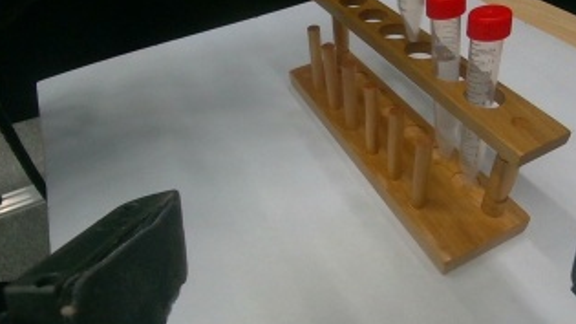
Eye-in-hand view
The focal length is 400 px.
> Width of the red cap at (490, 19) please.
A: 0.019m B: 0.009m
A
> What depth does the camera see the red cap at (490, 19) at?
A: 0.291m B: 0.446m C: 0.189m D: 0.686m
C
